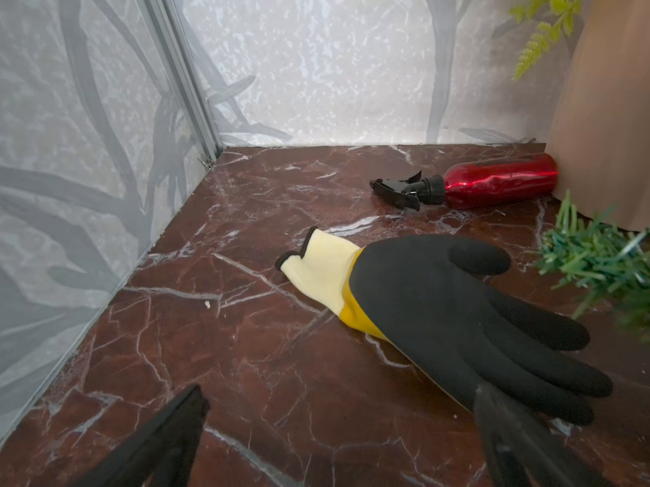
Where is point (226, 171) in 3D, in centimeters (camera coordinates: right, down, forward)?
(-14.7, -10.2, 41.9)

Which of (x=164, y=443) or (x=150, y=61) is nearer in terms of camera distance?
(x=164, y=443)

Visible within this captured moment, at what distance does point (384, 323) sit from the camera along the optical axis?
192mm

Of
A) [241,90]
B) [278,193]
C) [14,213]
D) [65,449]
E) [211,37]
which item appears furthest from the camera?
[241,90]

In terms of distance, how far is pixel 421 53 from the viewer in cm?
38.4

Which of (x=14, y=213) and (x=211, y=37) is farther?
(x=211, y=37)

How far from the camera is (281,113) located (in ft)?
1.527

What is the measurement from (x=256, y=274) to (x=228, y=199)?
138 millimetres

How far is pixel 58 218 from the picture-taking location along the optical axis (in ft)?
0.944

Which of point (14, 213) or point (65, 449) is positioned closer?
point (65, 449)

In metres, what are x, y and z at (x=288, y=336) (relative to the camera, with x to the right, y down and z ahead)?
(-0.030, 0.072, 0.228)

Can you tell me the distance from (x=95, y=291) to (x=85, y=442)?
18.2 cm

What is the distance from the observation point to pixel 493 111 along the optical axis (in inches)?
16.43

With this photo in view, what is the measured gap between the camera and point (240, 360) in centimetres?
21.9

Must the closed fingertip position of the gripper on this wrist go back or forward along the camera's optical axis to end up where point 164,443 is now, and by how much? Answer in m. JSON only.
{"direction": "back", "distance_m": 0.020}

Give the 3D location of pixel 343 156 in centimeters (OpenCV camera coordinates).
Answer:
(3.0, -12.4, 41.7)

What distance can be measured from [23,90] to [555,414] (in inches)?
18.88

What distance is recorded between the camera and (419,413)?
0.593 feet

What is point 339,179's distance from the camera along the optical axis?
1.240 ft

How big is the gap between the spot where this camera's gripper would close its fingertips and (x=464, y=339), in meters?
0.123

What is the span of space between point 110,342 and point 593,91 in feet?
1.538

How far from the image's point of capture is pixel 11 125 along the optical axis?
0.825 feet

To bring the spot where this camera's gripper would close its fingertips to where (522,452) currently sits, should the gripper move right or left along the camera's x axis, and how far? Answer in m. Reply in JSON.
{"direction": "right", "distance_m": 0.047}

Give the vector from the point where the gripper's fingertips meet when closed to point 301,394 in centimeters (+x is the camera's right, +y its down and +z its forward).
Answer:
(-2.1, 5.1, 10.2)

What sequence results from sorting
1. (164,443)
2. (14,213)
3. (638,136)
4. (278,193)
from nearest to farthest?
(164,443) < (638,136) < (14,213) < (278,193)

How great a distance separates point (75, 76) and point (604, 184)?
0.545m

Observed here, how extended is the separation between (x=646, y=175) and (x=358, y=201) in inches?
10.42
